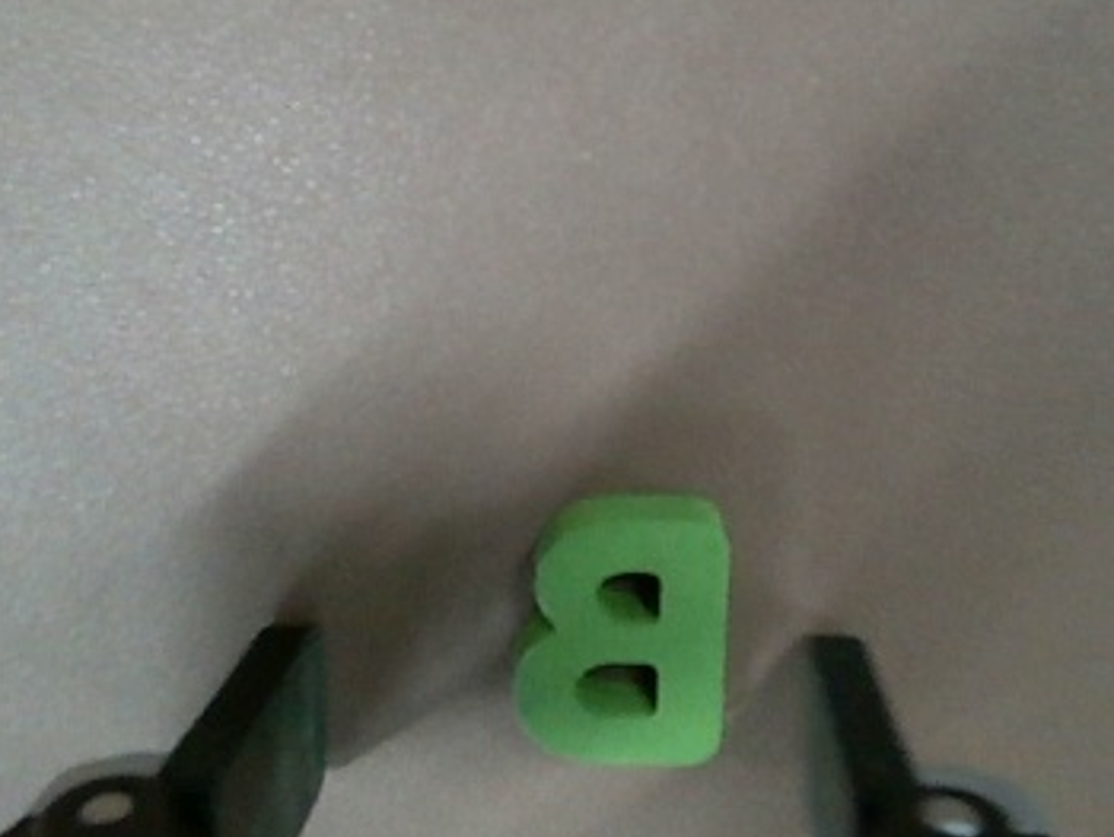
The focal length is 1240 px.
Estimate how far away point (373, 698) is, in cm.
15.3
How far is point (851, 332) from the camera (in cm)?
14.4
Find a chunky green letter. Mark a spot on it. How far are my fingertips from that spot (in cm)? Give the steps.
Where the fingertips would meet: pixel (563, 725), depth ≈ 16.4 cm
Chunky green letter: pixel (625, 644), depth ≈ 14.3 cm
Forward = object depth − fingertip depth = 14.3 − 16.4 = -2.1 cm
Right of the fingertips ≈ 0.9 cm
Down from the fingertips ≈ -1.7 cm
Distance = √(forward² + right² + down²) = √((-2.1)² + 0.9² + (-1.7)²) = 2.8 cm
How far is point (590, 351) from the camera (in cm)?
14.4
